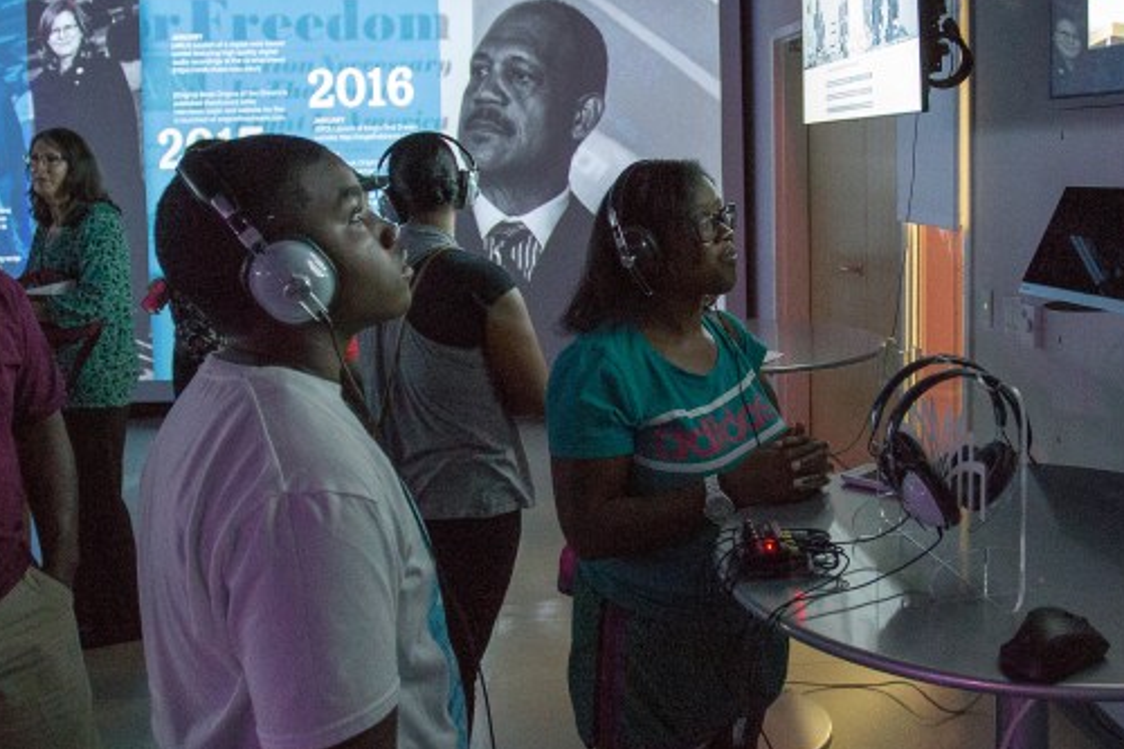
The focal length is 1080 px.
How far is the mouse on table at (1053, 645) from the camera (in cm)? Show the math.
Edge pixels: (999, 648), (1109, 647)
True size ~ 13.1 cm
Apparent size = sqrt((1109 - 999)**2 + (648 - 647)**2) = 110 px
Depth = focal length * true size / apparent size = 1080 * 13.1 / 110 = 128.6 cm
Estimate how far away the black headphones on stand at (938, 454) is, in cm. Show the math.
Edge pixels: (942, 355), (942, 532)
True size ~ 26.4 cm
Apparent size = 532 - 355 = 177 px
Depth = focal length * true size / apparent size = 1080 * 26.4 / 177 = 161.1 cm
